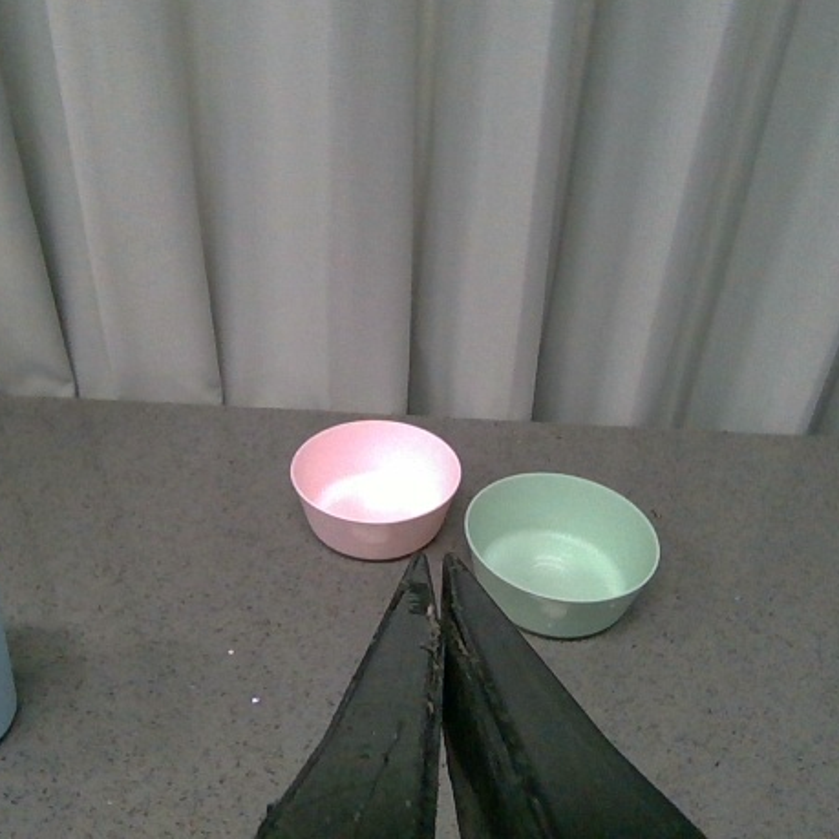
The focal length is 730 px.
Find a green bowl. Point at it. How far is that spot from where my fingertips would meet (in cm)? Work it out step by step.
Where the fingertips would meet: at (412, 572), depth ≈ 10.0 cm
Green bowl: at (563, 551), depth ≈ 50.2 cm
Ahead = object depth − fingertip depth = 50.2 − 10.0 = 40.2 cm
Right of the fingertips ≈ 13.6 cm
Down from the fingertips ≈ 7.6 cm
Straight-line distance = √(ahead² + right² + down²) = √(40.2² + 13.6² + 7.6²) = 43.1 cm
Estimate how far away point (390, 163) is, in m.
0.549
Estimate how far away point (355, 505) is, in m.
0.549
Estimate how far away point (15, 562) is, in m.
0.503
